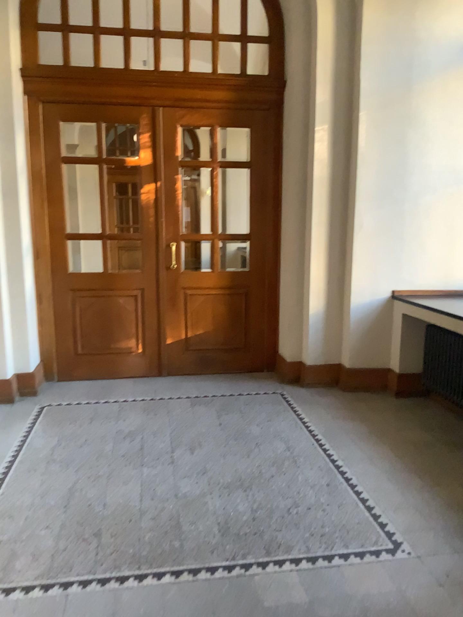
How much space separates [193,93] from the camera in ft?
15.8

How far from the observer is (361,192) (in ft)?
15.0

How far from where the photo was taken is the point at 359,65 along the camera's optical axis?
14.4ft

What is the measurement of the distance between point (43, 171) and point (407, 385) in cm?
385

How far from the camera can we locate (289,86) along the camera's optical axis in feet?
15.7

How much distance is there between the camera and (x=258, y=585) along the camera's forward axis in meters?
2.22

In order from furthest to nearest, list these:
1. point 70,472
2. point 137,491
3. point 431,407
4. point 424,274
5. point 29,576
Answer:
point 424,274, point 431,407, point 70,472, point 137,491, point 29,576

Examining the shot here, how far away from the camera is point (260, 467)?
330 cm

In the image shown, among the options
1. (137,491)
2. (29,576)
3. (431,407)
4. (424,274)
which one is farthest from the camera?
(424,274)

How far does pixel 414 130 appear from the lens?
445cm

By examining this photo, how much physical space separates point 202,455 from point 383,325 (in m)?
2.19

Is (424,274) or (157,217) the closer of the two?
(424,274)

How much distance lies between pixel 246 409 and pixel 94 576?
218 centimetres

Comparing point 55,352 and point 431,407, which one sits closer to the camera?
point 431,407

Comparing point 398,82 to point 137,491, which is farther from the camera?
point 398,82

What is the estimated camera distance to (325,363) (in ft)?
16.1

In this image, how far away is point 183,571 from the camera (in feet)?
7.59

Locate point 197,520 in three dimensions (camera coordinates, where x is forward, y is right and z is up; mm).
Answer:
(2709, -173, -1155)

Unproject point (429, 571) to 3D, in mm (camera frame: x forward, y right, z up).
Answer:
(2328, 900, -1222)

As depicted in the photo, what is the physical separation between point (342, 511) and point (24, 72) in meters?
4.30

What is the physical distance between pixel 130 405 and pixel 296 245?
2.10 m

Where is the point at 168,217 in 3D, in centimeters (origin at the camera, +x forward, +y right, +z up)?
(500, -60, 83)

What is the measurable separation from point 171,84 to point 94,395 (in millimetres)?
2938
